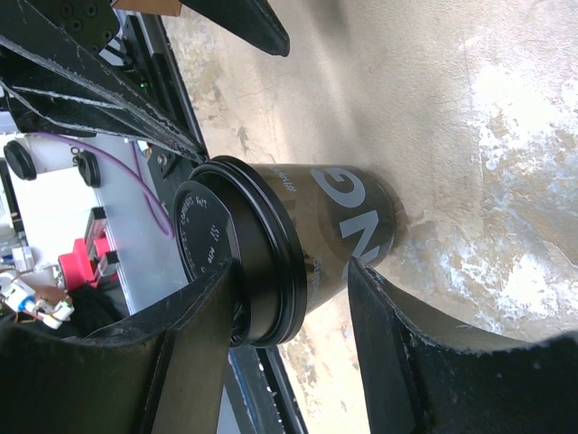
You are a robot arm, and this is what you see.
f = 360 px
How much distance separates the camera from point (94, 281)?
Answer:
39.2 in.
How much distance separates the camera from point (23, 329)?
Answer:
1.5 in.
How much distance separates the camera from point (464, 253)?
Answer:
7.0 in.
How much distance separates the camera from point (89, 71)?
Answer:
4.8 in.
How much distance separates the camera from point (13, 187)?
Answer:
76.0 in.
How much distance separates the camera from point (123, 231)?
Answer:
27.9 in.
